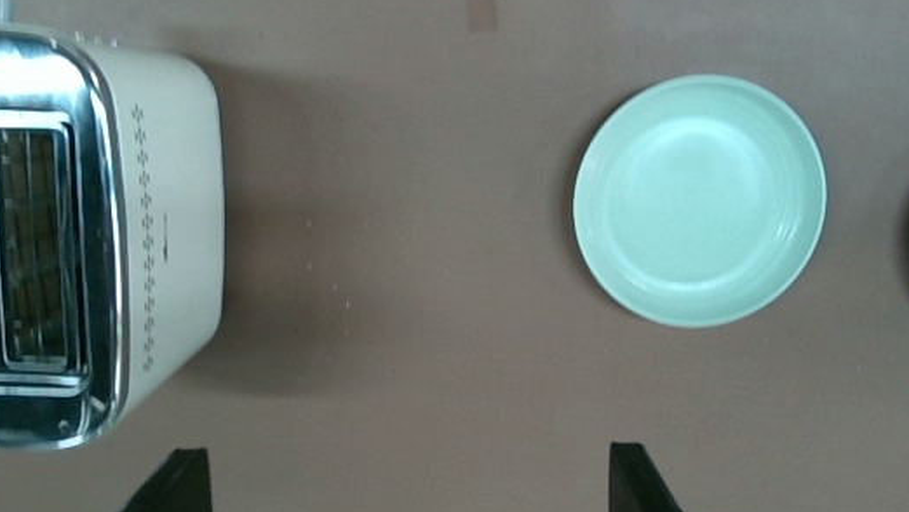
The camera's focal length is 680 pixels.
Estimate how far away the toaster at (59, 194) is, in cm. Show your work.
Real size ≈ 24.1 cm
Opposite edges: (59, 33), (59, 446)
Apparent size = 446 - 33 = 413 px
Depth = focal length · real size / apparent size = 680 · 24.1 / 413 = 39.7 cm
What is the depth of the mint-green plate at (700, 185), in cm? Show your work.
Real size ≈ 20.1 cm
Opposite edges: (700, 75), (700, 326)
Apparent size = 326 - 75 = 251 px
Depth = focal length · real size / apparent size = 680 · 20.1 / 251 = 54.5 cm
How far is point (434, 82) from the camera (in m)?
0.544
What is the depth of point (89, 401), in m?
0.397
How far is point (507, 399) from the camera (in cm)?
58.1
